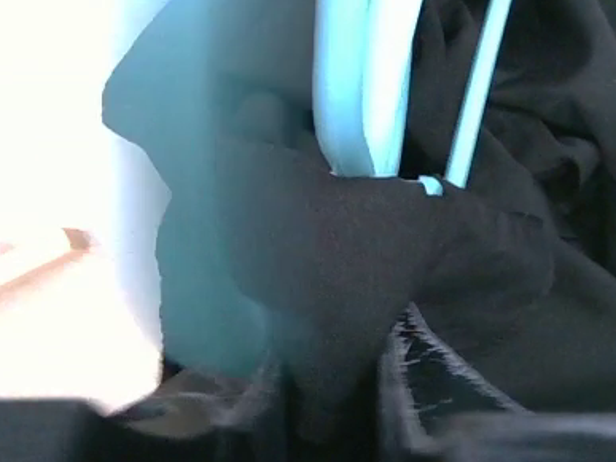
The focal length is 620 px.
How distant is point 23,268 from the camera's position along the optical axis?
31.5cm

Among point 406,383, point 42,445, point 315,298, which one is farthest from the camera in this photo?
point 315,298

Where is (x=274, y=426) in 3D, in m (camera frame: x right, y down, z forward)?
(-0.004, 0.026, 0.086)

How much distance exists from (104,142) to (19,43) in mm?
71

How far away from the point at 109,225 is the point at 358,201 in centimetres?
25.4

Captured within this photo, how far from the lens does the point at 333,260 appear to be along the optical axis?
0.108m

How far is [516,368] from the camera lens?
274mm

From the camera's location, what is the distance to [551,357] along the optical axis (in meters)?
0.275

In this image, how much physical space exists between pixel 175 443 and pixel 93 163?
317 mm

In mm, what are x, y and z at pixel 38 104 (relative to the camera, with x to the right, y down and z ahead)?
(-142, -68, 341)

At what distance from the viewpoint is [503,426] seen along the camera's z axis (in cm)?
3.3

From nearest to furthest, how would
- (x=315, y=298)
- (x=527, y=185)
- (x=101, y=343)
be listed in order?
1. (x=315, y=298)
2. (x=527, y=185)
3. (x=101, y=343)

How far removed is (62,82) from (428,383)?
312 mm

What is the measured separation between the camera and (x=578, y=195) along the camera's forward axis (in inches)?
10.99

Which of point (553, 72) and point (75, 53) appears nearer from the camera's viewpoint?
point (553, 72)

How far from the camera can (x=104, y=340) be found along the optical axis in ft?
1.098

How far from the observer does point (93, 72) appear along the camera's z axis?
1.121 feet

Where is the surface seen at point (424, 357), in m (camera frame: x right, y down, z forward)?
(0.018, 0.020, 0.096)

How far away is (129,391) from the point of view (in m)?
0.333

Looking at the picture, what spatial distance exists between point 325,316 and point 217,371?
0.85 inches

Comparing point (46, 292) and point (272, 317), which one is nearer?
point (272, 317)

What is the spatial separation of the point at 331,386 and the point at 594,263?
21.3 centimetres

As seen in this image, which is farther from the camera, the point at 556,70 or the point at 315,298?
the point at 556,70
